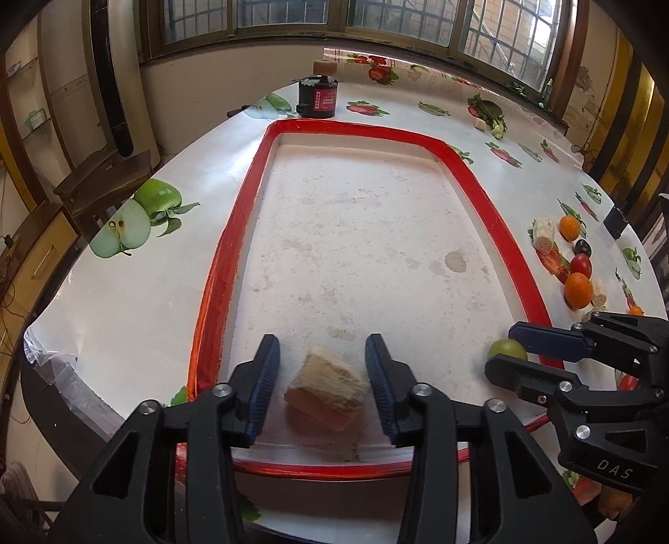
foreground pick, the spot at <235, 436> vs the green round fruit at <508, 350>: the spot at <235, 436>
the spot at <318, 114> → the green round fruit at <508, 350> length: 37 centimeters
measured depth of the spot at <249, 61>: 106 centimeters
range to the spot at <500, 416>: 6 centimeters
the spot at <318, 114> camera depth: 33 centimeters
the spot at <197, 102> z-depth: 130 centimeters
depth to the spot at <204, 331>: 10 centimeters
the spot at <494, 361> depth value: 11 centimeters
